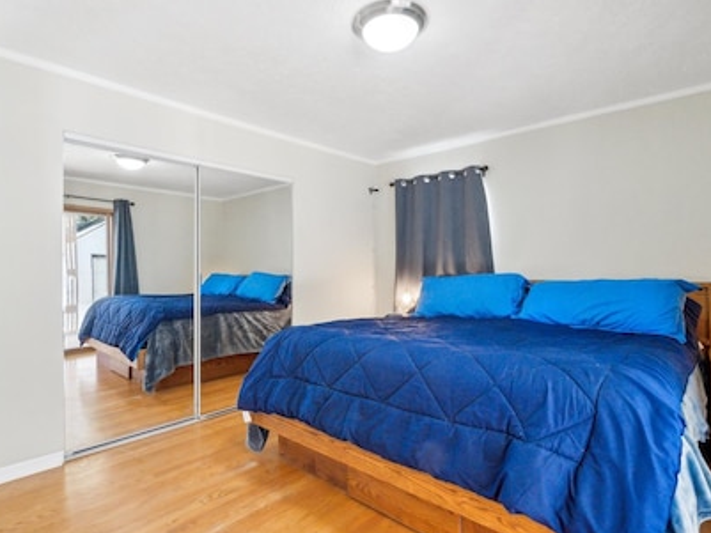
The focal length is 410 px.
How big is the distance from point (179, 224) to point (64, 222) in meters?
0.75

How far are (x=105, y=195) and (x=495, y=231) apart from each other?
3025 mm

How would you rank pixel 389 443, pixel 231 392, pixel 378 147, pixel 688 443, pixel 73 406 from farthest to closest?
pixel 378 147, pixel 231 392, pixel 73 406, pixel 389 443, pixel 688 443

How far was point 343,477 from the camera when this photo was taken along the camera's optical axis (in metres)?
2.07

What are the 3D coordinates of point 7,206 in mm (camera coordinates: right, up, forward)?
(-1852, 325, 2145)

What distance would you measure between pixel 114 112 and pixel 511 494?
2.86 metres

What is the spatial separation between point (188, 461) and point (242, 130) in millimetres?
2365

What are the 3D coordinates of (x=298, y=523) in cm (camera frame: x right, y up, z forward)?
(-25, -109, 180)

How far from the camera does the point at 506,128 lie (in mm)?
3463

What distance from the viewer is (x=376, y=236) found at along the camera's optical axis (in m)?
4.52

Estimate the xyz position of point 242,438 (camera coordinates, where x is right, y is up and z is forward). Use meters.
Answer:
(-0.74, -1.10, 2.69)

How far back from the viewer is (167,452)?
248 centimetres

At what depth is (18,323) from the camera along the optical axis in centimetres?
219

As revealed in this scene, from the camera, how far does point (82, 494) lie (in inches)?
79.7

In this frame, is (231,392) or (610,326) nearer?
(610,326)

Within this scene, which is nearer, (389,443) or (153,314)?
(389,443)

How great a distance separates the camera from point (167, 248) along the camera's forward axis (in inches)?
116

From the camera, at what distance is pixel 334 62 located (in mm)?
2298

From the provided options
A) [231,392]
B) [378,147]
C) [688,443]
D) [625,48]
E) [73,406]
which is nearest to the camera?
[688,443]

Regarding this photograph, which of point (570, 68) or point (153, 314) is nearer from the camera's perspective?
point (570, 68)

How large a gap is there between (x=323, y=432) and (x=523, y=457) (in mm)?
925

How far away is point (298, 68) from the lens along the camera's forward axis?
2353mm

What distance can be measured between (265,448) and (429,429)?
1.32 m
